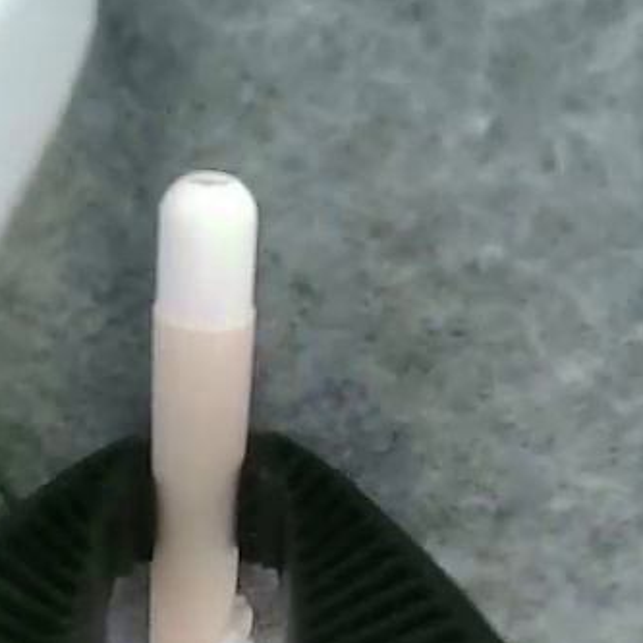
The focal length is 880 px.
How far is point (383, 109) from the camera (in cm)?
9.9
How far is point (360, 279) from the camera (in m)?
0.108
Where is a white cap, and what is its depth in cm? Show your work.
Position in the image: (209, 311)
Edge pixels: (203, 330), (208, 170)
Size in the image = √((208 - 203)² + (330 - 170)²) = 160 px
Real size ≈ 1.8 cm
Distance from the camera = focal length × real size / size in the image = 880 × 1.8 / 160 = 9.9 cm
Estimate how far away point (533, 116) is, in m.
0.098
